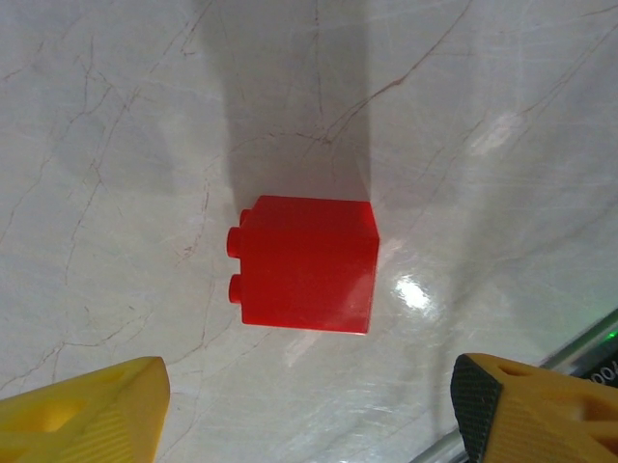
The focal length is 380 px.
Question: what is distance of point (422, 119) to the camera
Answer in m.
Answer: approximately 0.118 m

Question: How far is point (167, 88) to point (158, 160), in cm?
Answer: approximately 2.4 cm

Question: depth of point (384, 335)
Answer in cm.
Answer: approximately 15.0 cm

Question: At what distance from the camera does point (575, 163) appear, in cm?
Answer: approximately 12.0 cm

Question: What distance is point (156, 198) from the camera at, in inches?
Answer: approximately 5.3 in

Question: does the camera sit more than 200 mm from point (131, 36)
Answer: no

